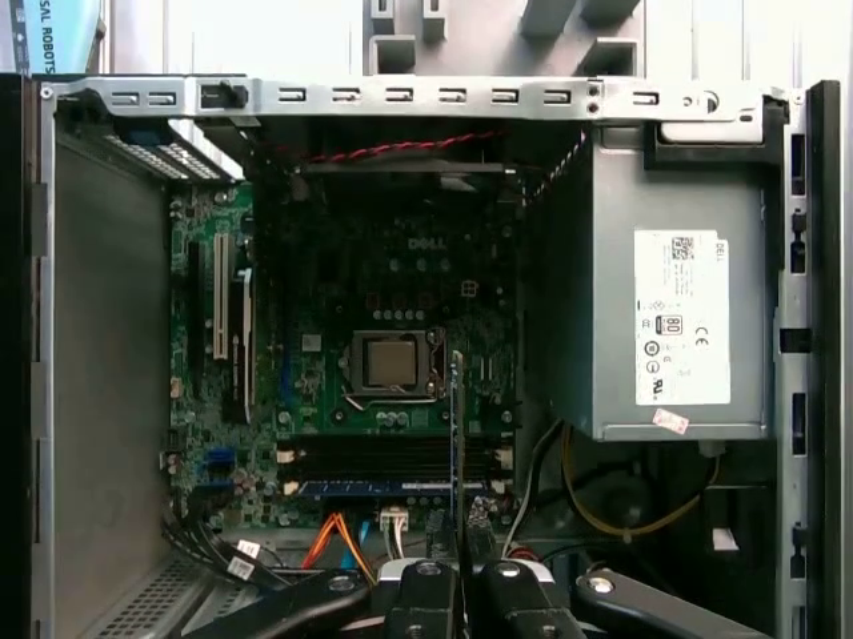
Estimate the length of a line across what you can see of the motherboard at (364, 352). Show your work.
Physical size ≈ 24.5 cm
Edges: (171, 352), (517, 352)
Size in pixels = 517 - 171 = 346 px
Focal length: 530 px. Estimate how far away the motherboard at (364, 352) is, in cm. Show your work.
Depth = focal length × physical size / size in pixels = 530 × 24.5 / 346 = 37.5 cm
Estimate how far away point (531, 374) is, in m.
0.369
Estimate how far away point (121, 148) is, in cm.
29.6
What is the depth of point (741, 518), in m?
0.236
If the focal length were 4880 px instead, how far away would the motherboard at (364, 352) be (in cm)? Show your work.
Depth = focal length × physical size / size in pixels = 4880 × 24.5 / 346 = 345.5 cm
